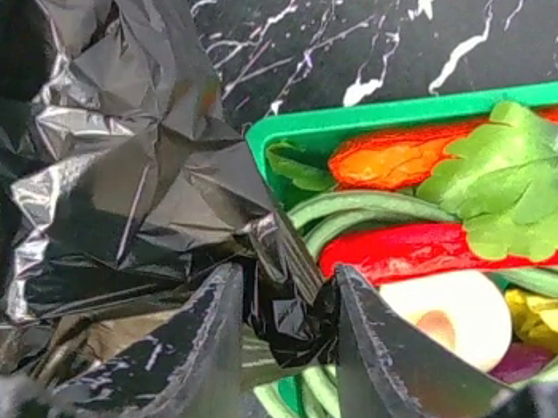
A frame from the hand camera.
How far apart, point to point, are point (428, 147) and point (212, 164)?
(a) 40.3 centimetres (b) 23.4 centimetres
(b)
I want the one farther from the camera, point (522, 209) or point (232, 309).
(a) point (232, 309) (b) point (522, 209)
(b)
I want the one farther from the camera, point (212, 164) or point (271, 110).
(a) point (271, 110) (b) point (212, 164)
(a)
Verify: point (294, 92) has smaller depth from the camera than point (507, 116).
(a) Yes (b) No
(b)
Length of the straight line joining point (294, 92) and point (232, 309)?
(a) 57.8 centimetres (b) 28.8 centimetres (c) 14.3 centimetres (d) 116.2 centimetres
(b)
